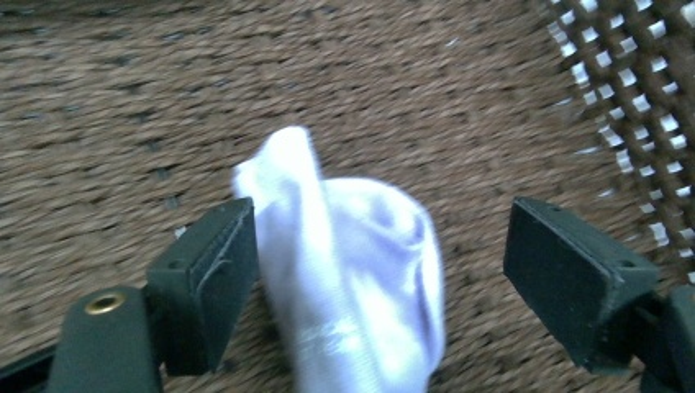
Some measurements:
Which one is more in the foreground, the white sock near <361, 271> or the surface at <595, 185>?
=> white sock near <361, 271>
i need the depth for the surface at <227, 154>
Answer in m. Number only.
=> 0.13
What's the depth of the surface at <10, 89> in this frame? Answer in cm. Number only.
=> 12
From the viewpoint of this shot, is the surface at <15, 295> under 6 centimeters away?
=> nope
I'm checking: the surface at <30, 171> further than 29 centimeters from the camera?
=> nope
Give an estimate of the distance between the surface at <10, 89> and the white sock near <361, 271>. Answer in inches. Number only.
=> 5
